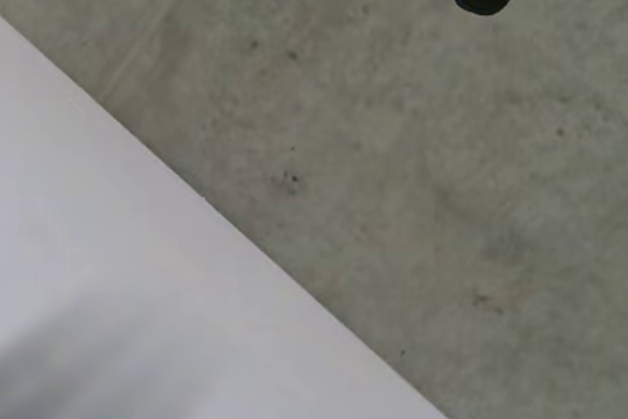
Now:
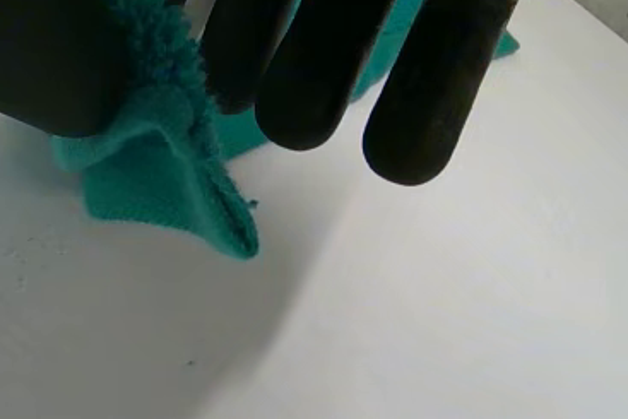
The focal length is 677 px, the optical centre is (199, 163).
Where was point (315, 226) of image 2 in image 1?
out of view
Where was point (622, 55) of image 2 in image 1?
[396, 394]
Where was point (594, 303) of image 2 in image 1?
out of view
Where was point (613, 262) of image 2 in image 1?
out of view
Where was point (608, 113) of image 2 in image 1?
out of view
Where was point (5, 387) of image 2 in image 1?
out of view
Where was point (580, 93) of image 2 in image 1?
out of view
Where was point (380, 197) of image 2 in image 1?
out of view
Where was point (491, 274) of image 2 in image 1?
out of view
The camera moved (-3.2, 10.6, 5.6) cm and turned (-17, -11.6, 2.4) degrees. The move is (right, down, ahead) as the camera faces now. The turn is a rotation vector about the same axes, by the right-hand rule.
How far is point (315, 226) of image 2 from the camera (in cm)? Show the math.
In image 1: out of view, so can't triangulate
Depth by eye ≈ 29.3 cm
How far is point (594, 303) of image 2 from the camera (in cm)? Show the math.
In image 1: out of view, so can't triangulate
Depth by eye ≈ 33.3 cm
